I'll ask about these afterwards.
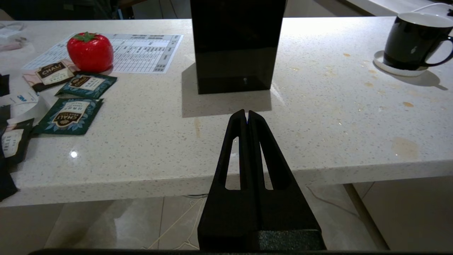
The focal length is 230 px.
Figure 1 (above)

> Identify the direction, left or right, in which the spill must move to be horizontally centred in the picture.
left
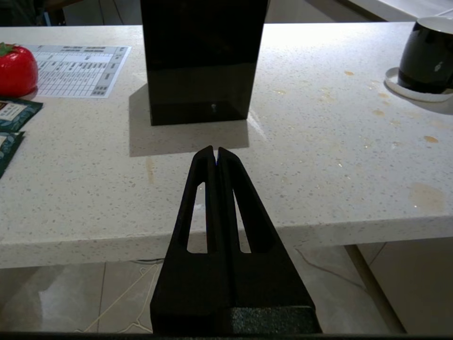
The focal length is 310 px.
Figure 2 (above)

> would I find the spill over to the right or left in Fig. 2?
right
